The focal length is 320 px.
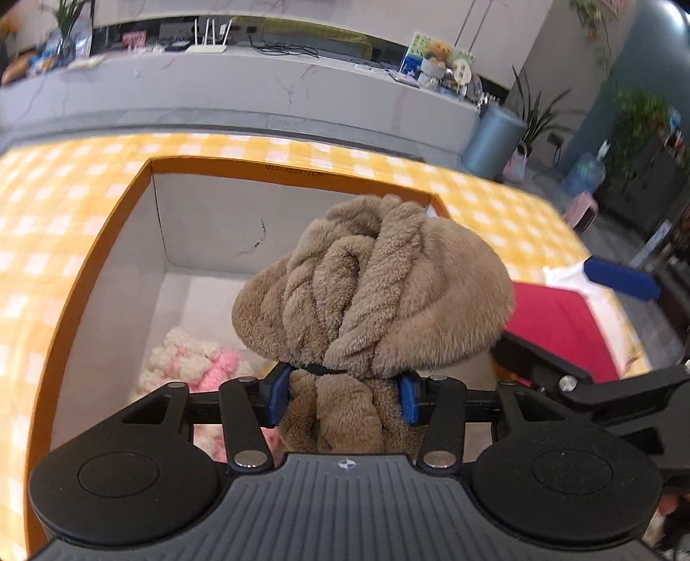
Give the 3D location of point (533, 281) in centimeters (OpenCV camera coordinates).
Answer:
(25.7, -0.8, 38.9)

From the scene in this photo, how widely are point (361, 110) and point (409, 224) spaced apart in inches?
61.63

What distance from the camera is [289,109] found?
1374 millimetres

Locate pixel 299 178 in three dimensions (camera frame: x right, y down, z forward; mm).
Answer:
(-32, -75, 212)

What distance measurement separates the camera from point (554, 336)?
0.18m

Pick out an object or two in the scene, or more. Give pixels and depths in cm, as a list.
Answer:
- open orange box (108,224): 13.4 cm

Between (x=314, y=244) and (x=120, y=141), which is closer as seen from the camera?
(x=314, y=244)

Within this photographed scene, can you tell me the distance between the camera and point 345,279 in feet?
0.38

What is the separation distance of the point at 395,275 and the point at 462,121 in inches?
69.05

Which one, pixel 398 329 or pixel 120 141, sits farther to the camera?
pixel 120 141

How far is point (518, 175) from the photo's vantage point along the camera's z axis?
5.323 ft

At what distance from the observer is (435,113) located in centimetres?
145.2

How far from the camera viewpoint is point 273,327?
129 mm

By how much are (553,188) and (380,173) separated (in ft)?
6.91

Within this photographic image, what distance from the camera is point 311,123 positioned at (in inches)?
55.08

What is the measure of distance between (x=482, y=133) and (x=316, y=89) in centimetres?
86.4

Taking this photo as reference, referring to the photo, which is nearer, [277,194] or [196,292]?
[277,194]

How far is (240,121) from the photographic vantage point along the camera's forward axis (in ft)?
4.15
